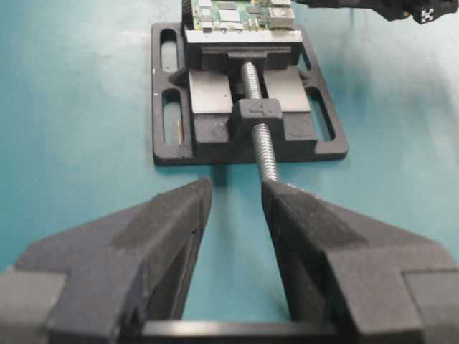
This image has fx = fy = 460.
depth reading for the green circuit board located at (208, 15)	420 millimeters.
